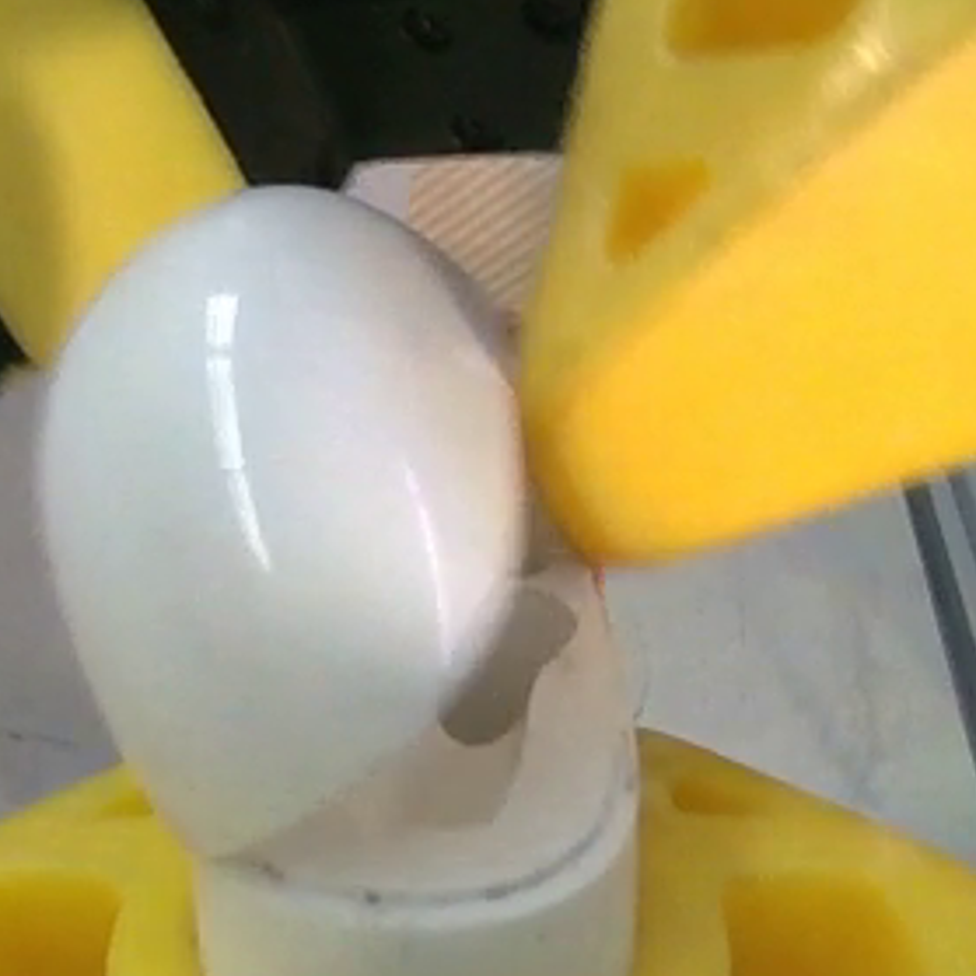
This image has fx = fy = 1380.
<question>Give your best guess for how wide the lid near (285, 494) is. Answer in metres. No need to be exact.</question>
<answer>0.02 metres</answer>
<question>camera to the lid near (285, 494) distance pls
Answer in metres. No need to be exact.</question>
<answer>0.05 metres</answer>
